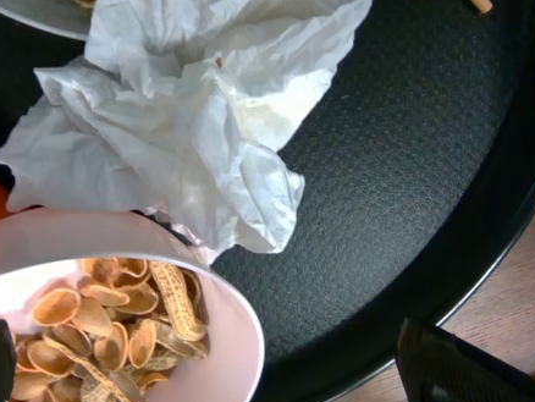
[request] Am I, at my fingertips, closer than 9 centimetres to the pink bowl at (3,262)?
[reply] yes
